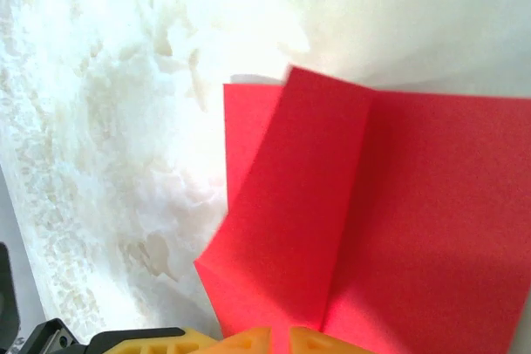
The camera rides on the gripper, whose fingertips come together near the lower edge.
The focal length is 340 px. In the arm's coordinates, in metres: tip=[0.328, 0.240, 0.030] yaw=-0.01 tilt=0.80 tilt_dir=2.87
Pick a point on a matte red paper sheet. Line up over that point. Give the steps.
Matte red paper sheet: pixel (386, 227)
Where the gripper would land: (326, 313)
Error right in the image ≈ 0.017 m
Error up in the image ≈ 0.032 m
Image right, in the arm's axes = (cos(yaw), sin(yaw)) = (cos(-0.01), sin(-0.01)) = (1.000, -0.010)
Image up, in the arm's axes = (-sin(yaw), cos(yaw)) = (0.010, 1.000)
Move = error right * image right + error up * image up = 0.017 * (1.000, -0.010) + 0.032 * (0.010, 1.000) = (0.017, 0.032) m
Target = tip + move = (0.328, 0.240) + (0.017, 0.032) = (0.345, 0.272) m
Distance to move = sqrt(0.017^2 + 0.032^2) = 0.036 m
Already lined up (within 0.02 m)? 0.036 >= 0.02, so no
